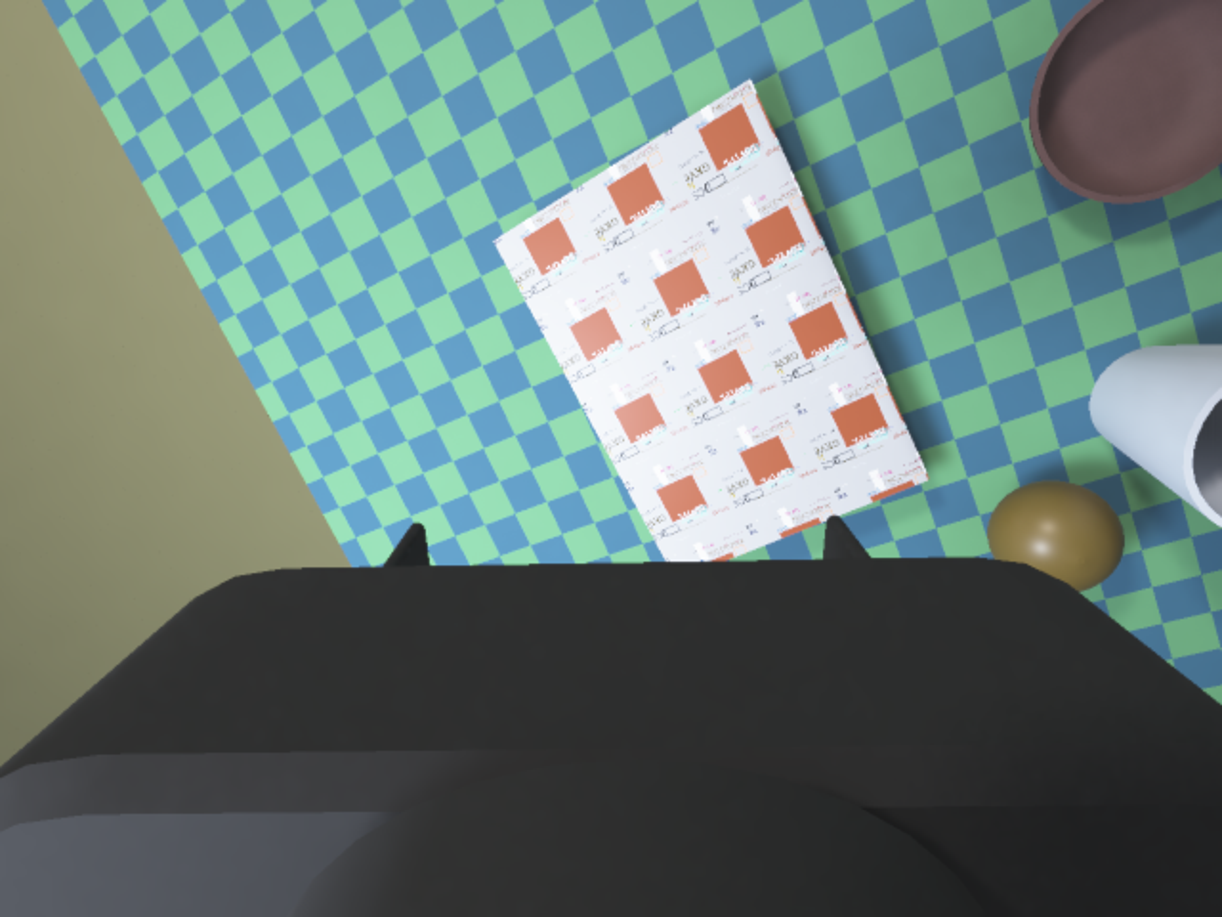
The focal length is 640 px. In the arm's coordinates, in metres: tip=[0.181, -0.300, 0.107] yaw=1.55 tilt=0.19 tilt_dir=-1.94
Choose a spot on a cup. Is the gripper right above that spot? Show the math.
Cup: pixel (1167, 417)
Where the gripper would land: (688, 394)
Offset right in the image ≈ 0.195 m
Offset up in the image ≈ 0.003 m
Image right, in the arm's axes = (cos(yaw), sin(yaw)) = (cos(1.55), sin(1.55)) = (0.021, 1.000)
Image up, in the arm's axes = (-sin(yaw), cos(yaw)) = (-1.000, 0.021)
Move = offset right × image right + offset up × image up = 0.195 × (0.021, 1.000) + 0.003 × (-1.000, 0.021) = (0.001, 0.195) m
New position = tip + move = (0.181, -0.300) + (0.001, 0.195) = (0.182, -0.105) m
Distance to move = √(0.001² + 0.195²) = 0.195 m
Lined up (within 0.02 m)? 0.195 ≥ 0.02, so no
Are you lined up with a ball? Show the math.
Ball: pixel (1058, 532)
Where the gripper would land: (688, 394)
Offset right in the image ≈ 0.175 m
Offset up in the image ≈ -0.057 m
Image right, in the arm's axes = (cos(yaw), sin(yaw)) = (cos(1.55), sin(1.55)) = (0.021, 1.000)
Image up, in the arm's axes = (-sin(yaw), cos(yaw)) = (-1.000, 0.021)
Move = offset right × image right + offset up × image up = 0.175 × (0.021, 1.000) + (-0.057) × (-1.000, 0.021) = (0.061, 0.174) m
New position = tip + move = (0.181, -0.300) + (0.061, 0.174) = (0.242, -0.126) m
Distance to move = √(0.061² + 0.174²) = 0.184 m
Lined up (within 0.02 m)? 0.184 ≥ 0.02, so no
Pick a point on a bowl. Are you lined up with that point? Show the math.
Bowl: pixel (1131, 98)
Where the gripper would land: (688, 394)
Offset right in the image ≈ 0.194 m
Offset up in the image ≈ 0.133 m
Image right, in the arm's axes = (cos(yaw), sin(yaw)) = (cos(1.55), sin(1.55)) = (0.021, 1.000)
Image up, in the arm's axes = (-sin(yaw), cos(yaw)) = (-1.000, 0.021)
Move = offset right × image right + offset up × image up = 0.194 × (0.021, 1.000) + 0.133 × (-1.000, 0.021) = (-0.129, 0.197) m
New position = tip + move = (0.181, -0.300) + (-0.129, 0.197) = (0.052, -0.103) m
Distance to move = √((-0.129)² + 0.197²) = 0.235 m
Lined up (within 0.02 m)? 0.235 ≥ 0.02, so no
